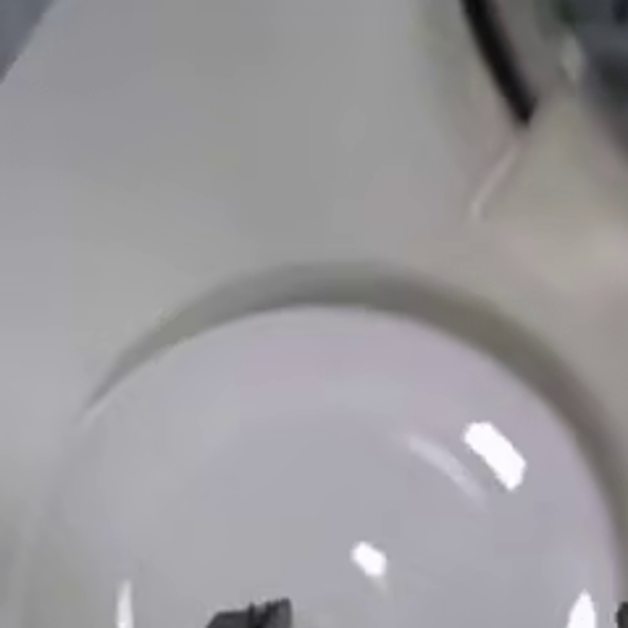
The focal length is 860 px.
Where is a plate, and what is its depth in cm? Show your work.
Pixel: (332, 534)
Edge pixels: (37, 562), (594, 484)
Size in the image = sqrt((594 - 37)^2 + (562 - 484)^2) = 562 px
Real size: about 30.0 cm
Depth = focal length * real size / size in the image = 860 * 30.0 / 562 = 45.9 cm
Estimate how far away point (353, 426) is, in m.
0.455
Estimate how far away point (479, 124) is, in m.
0.444
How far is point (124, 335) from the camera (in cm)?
44.6
